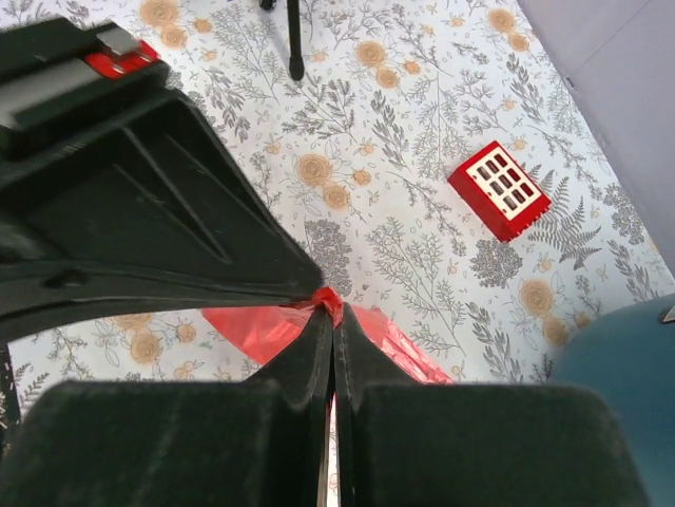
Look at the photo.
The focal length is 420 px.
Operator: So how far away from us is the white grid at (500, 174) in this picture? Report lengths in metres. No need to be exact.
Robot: roughly 0.46 m
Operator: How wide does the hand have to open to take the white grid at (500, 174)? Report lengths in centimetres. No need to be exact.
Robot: roughly 7 cm
